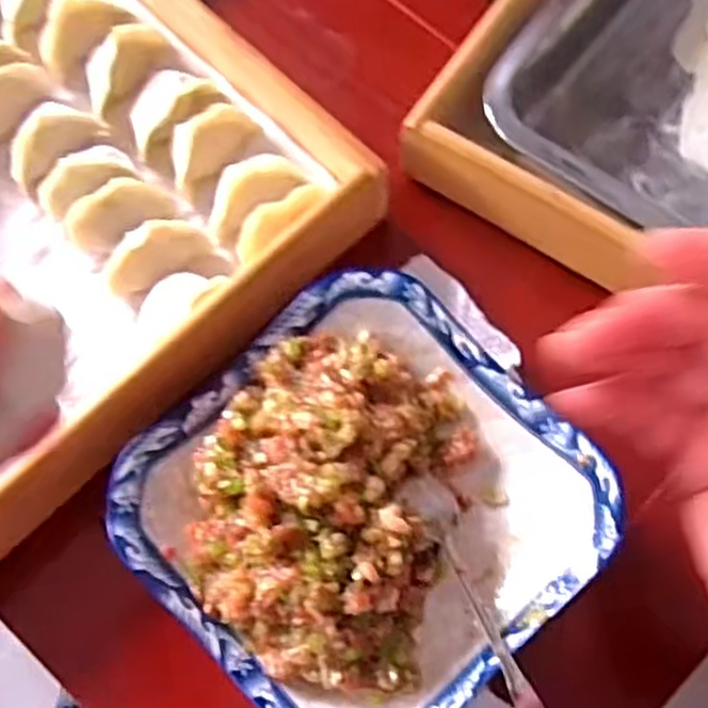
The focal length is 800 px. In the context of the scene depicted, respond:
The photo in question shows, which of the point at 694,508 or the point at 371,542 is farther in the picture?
the point at 371,542

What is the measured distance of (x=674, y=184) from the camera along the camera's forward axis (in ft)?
1.433

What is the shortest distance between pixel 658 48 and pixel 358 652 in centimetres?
36.1

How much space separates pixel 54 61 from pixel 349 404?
0.877 ft

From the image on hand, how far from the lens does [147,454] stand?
0.363 meters

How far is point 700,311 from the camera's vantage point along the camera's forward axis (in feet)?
0.836

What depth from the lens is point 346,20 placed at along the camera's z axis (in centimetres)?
50.9

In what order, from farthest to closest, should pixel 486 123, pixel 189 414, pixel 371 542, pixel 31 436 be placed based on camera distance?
1. pixel 486 123
2. pixel 189 414
3. pixel 371 542
4. pixel 31 436

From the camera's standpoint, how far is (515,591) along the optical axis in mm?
342

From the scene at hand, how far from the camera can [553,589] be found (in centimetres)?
33.1

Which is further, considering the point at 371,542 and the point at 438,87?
the point at 438,87

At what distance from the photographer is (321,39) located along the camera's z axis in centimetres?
50.2

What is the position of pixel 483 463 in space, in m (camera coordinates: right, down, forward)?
(0.061, 0.054, 0.376)

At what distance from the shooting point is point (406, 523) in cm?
33.3

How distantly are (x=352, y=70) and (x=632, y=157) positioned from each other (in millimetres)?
162

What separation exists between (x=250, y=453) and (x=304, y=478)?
1.39 inches

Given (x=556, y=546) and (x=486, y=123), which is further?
(x=486, y=123)

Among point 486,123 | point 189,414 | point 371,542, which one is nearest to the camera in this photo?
point 371,542

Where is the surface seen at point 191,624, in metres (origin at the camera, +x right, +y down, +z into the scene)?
(-0.071, 0.118, 0.332)

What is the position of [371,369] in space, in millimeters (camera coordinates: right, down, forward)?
(8, 10, 370)

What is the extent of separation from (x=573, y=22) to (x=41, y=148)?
0.916 feet

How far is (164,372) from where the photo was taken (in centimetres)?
38.0
